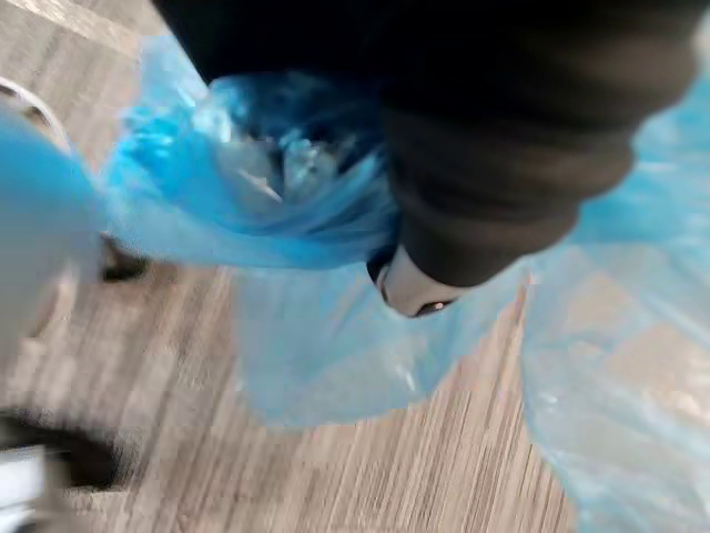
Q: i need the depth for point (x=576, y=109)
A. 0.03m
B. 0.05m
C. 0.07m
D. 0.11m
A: B
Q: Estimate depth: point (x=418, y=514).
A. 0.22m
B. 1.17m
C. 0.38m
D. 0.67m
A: D
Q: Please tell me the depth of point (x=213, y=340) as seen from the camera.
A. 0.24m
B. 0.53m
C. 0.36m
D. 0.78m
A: B
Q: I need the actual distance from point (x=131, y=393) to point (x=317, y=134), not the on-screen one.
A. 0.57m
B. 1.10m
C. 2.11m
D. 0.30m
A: A
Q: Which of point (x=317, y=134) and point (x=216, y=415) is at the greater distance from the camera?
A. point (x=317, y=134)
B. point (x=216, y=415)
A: B
